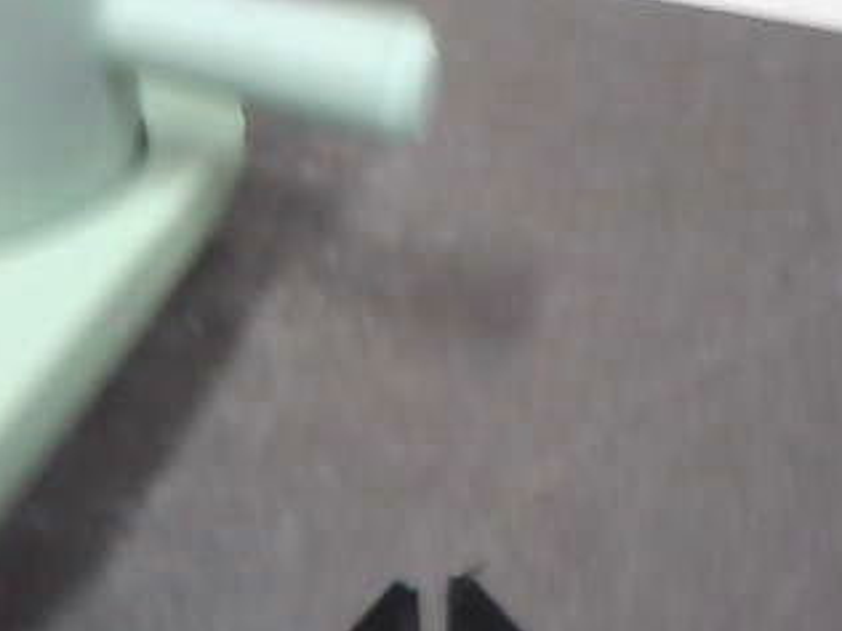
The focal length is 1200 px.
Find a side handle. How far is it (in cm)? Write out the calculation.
Location: (337, 59)
Opposite edges: (100, 19), (438, 80)
Size in pixels = sqrt((438 - 100)^2 + (80 - 19)^2) = 343 px
Actual size ≈ 8.5 cm
Distance = focal length * actual size / size in pixels = 1200 * 8.5 / 343 = 29.7 cm
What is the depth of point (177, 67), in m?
0.30
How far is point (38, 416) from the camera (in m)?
0.28
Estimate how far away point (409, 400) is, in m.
0.37
